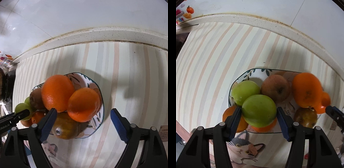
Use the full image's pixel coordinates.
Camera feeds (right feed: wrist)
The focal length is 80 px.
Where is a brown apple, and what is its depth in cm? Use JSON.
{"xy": [275, 89], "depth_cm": 14.0}
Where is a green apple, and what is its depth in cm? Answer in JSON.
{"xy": [259, 111], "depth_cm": 9.6}
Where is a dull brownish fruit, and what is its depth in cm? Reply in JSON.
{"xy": [305, 117], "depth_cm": 14.4}
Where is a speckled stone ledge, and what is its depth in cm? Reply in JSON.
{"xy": [270, 24], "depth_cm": 19.1}
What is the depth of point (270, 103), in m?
0.104
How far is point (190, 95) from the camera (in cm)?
19.7
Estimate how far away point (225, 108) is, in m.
0.201
